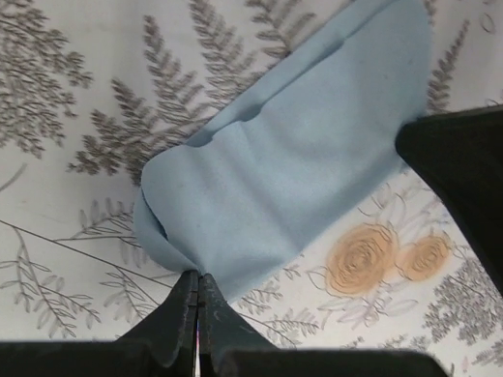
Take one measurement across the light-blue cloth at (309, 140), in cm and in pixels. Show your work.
Actual span ≈ 13.3 cm
Edges: (156, 260), (429, 47)
Span in pixels = sqrt((429 - 156)^2 + (260 - 47)^2) = 346 px
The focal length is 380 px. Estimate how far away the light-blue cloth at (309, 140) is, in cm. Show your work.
Distance = focal length * actual span / span in pixels = 380 * 13.3 / 346 = 14.6 cm
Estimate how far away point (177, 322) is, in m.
0.093
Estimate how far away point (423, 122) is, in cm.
14.1
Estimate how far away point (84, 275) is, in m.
0.144
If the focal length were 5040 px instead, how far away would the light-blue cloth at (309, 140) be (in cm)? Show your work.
Distance = focal length * actual span / span in pixels = 5040 * 13.3 / 346 = 193.7 cm
